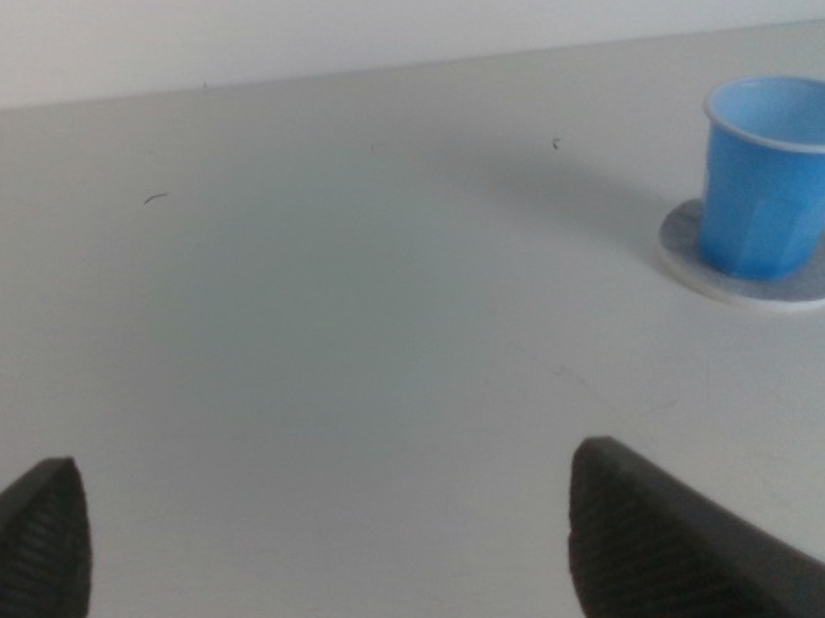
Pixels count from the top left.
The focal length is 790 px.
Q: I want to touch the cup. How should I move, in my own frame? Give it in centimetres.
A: Right 22.3 cm, up 1.8 cm and forward 28.0 cm
